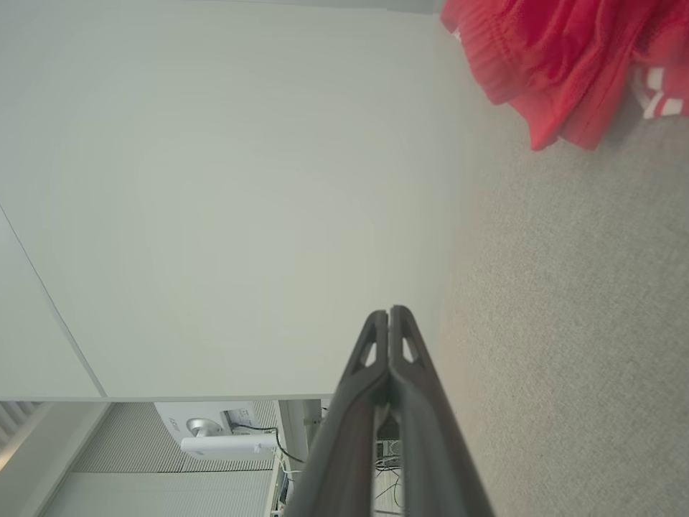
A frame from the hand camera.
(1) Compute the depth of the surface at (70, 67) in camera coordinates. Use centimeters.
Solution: It's roughly 66.9 centimeters from the lens.
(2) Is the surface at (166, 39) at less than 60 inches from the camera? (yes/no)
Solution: Yes.
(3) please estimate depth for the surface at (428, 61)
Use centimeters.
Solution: Around 65.5 centimeters.
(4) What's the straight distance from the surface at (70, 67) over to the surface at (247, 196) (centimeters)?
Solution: My estimate is 35.2 centimeters.
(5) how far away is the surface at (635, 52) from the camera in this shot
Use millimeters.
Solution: That's 120 millimeters.
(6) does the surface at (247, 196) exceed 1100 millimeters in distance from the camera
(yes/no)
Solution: No.
